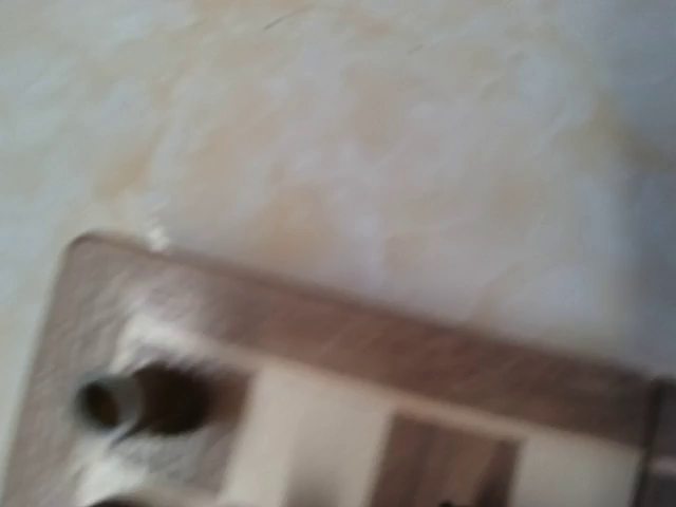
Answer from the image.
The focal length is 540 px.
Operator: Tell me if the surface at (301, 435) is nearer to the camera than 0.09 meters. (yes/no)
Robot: No.
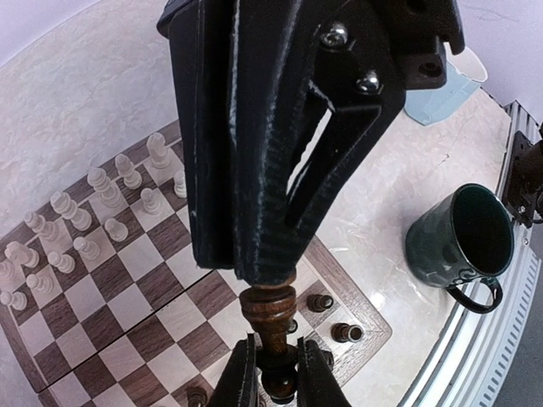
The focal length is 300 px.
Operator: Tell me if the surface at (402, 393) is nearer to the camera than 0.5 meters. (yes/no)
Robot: Yes.
